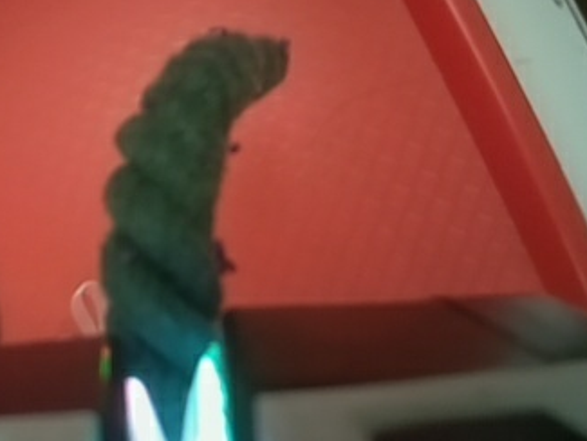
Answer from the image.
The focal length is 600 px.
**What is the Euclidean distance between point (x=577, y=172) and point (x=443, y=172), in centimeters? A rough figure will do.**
The distance is about 5 cm.

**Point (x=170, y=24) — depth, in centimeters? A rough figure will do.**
Looks like 24 cm.

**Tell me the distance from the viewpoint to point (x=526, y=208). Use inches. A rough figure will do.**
I'd say 9 in.

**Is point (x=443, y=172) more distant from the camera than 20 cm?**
yep

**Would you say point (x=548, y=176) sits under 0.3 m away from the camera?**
yep

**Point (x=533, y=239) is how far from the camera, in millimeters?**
It's 242 mm away.

